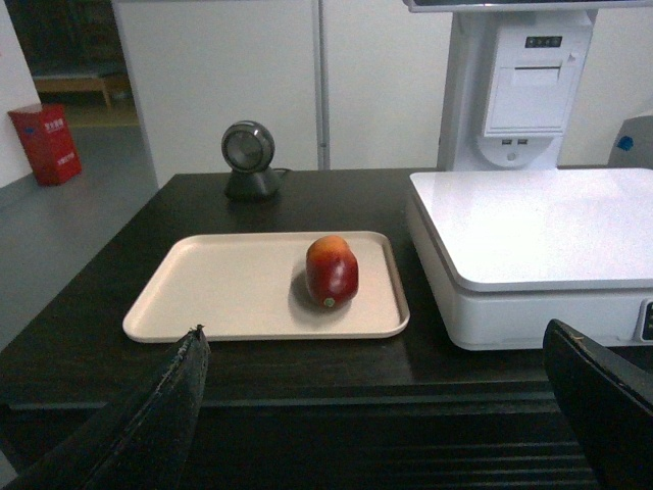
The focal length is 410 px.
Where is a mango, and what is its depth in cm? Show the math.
Pixel: (333, 272)
Opposite edges: (305, 272), (358, 272)
Apparent span = 358 - 305 = 53 px
Real span ≈ 5.7 cm
Distance = focal length × real span / apparent span = 410 × 5.7 / 53 = 44.1 cm
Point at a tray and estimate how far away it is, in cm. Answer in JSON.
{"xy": [223, 286], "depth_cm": 49.8}
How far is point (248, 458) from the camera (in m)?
0.39
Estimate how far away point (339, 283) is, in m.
0.43
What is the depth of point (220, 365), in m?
0.39
